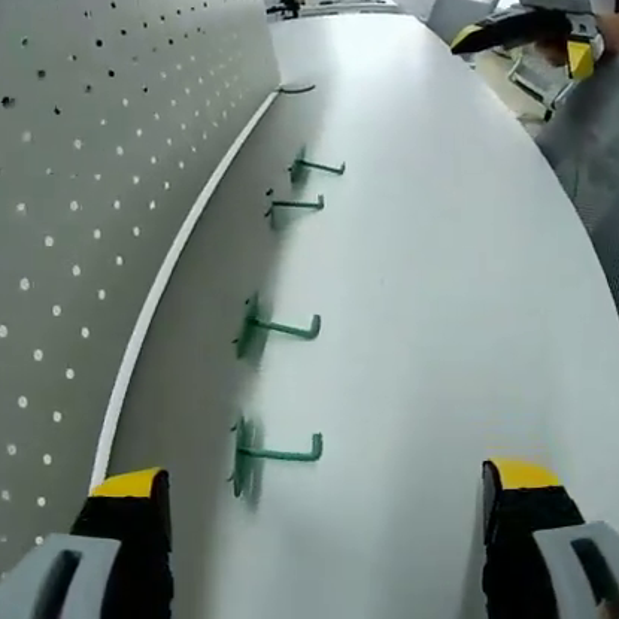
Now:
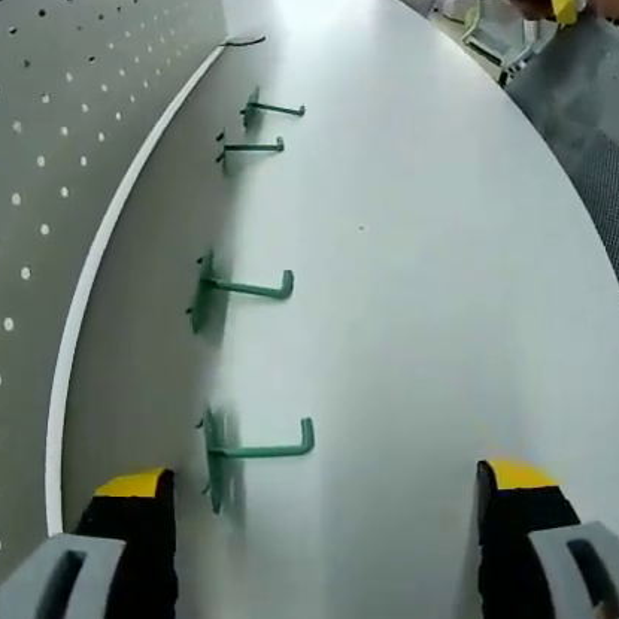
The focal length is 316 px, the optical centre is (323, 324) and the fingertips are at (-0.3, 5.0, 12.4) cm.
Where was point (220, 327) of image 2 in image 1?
[258, 356]
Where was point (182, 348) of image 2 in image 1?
[228, 368]
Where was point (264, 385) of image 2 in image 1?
[289, 404]
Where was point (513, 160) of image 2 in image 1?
[532, 213]
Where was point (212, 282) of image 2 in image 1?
[255, 321]
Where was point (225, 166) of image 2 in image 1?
[273, 220]
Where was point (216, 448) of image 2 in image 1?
[243, 447]
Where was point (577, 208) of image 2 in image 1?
[591, 258]
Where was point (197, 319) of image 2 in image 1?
[241, 348]
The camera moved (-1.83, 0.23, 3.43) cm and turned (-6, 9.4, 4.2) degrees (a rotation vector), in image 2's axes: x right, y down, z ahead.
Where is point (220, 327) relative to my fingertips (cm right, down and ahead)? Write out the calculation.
In image 1: (258, 356)
Lens distortion: too large to triangulate
Depth by eye ≈ 14.1 cm
Right of the camera ≈ -4.8 cm
Down from the camera ≈ 0.2 cm
From the fingertips = (right, down, depth) − fingertips = (-4.8, 0.2, 14.1) − (-0.3, 5.0, 12.4) = (-4.5, -4.8, 1.7) cm
Would the fingertips close on that exact spot? no
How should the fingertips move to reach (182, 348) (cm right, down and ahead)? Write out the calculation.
In image 1: (228, 368)
Lens distortion: too large to triangulate
Depth by eye ≈ 13.7 cm
Right of the camera ≈ -6.6 cm
Down from the camera ≈ 1.1 cm
From the fingertips = (right, down, depth) − fingertips = (-6.6, 1.1, 13.7) − (-0.3, 5.0, 12.4) = (-6.3, -3.9, 1.3) cm
Would the fingertips close on that exact spot? no
